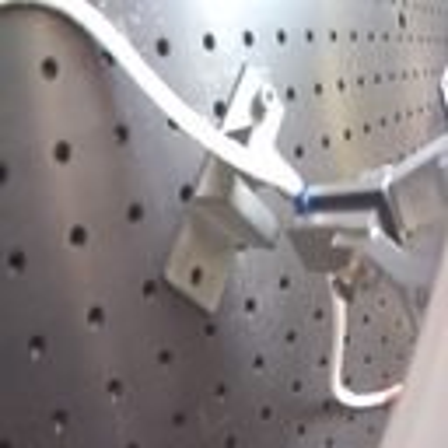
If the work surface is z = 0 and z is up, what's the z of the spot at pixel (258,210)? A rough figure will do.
0.03 m
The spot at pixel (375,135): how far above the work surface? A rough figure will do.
0.00 m
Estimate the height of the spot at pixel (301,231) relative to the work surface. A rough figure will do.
0.05 m
